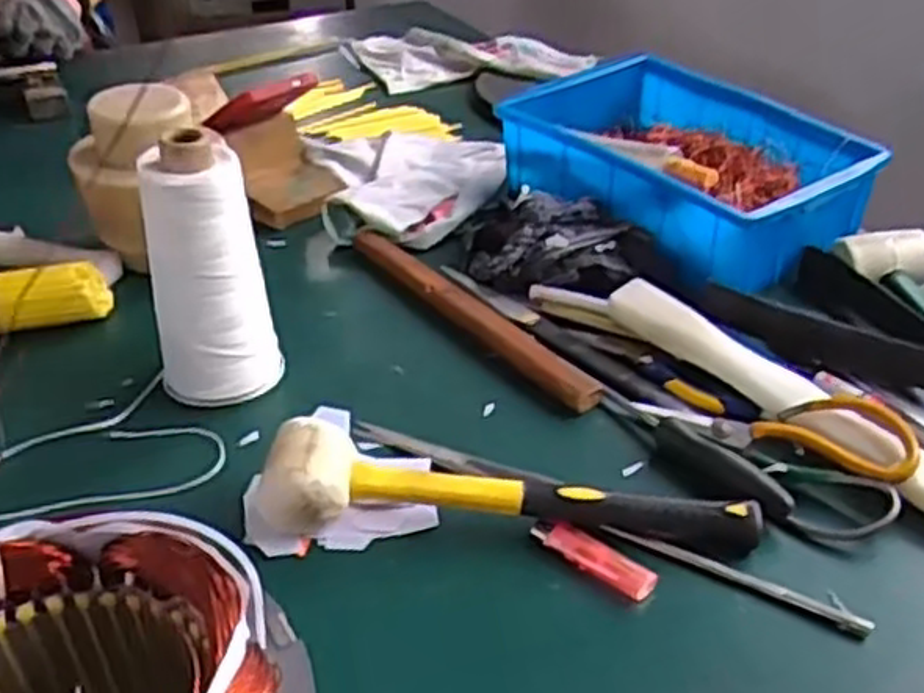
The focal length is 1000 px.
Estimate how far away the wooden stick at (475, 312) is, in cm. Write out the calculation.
Edge pixels: (355, 238), (596, 406)
Physical size ≈ 22.1 cm
Size in the image = √((596 − 355)² + (406 − 238)²) = 294 px
Depth = focal length × physical size ÷ size in the image = 1000 × 22.1 ÷ 294 = 75.2 cm
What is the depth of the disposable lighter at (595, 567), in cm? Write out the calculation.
Edge pixels: (535, 523), (651, 593)
Physical size ≈ 7.7 cm
Size in the image = √((651 − 535)² + (593 − 523)²) = 135 px
Depth = focal length × physical size ÷ size in the image = 1000 × 7.7 ÷ 135 = 57.0 cm
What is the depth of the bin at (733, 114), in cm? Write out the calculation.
Edge pixels: (516, 96), (854, 232)
Physical size ≈ 32.3 cm
Size in the image = √((854 − 516)² + (232 − 96)²) = 364 px
Depth = focal length × physical size ÷ size in the image = 1000 × 32.3 ÷ 364 = 88.7 cm
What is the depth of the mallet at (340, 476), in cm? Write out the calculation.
Edge pixels: (260, 476), (757, 505)
Physical size ≈ 28.8 cm
Size in the image = √((757 − 260)² + (505 − 476)²) = 498 px
Depth = focal length × physical size ÷ size in the image = 1000 × 28.8 ÷ 498 = 57.8 cm
